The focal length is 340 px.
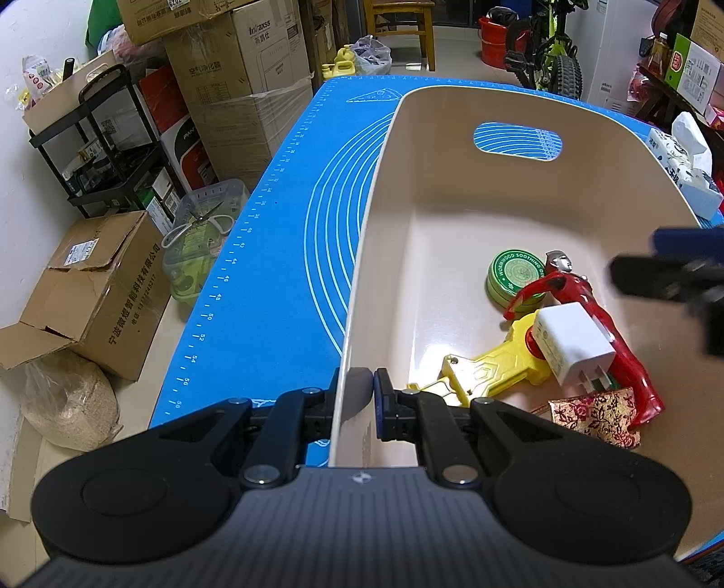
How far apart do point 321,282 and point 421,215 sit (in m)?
0.108

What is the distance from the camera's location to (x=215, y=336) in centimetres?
25.3

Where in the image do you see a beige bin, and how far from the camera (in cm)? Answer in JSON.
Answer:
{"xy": [453, 190], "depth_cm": 28.9}

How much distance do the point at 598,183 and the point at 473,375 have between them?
0.691 ft

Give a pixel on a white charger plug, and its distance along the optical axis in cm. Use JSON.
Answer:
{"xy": [573, 346], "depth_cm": 15.8}

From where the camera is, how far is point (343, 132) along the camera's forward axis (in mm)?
405

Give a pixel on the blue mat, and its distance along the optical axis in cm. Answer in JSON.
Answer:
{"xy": [281, 253], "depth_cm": 29.4}

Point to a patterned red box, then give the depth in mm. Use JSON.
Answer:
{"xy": [593, 416], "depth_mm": 138}

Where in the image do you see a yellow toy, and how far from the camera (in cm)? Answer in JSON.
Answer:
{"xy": [493, 367], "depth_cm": 18.9}

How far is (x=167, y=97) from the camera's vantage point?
0.731 m

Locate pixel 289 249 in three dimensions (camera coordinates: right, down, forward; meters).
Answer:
(-0.066, -0.041, 0.296)

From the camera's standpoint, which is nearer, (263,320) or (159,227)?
(263,320)

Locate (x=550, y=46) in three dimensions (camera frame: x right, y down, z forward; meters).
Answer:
(0.574, -0.761, 0.695)

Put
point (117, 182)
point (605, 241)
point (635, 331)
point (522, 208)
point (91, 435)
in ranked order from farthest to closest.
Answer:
1. point (117, 182)
2. point (91, 435)
3. point (522, 208)
4. point (605, 241)
5. point (635, 331)

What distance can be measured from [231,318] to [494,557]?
259mm

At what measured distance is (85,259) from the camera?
26.03 inches

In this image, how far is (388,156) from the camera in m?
0.170

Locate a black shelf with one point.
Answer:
(104, 149)

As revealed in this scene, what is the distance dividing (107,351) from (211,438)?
796 mm

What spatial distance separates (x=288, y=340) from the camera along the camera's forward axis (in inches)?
9.68

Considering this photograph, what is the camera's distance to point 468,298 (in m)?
0.249

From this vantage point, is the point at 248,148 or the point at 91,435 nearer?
the point at 91,435

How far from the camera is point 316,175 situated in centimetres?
35.4
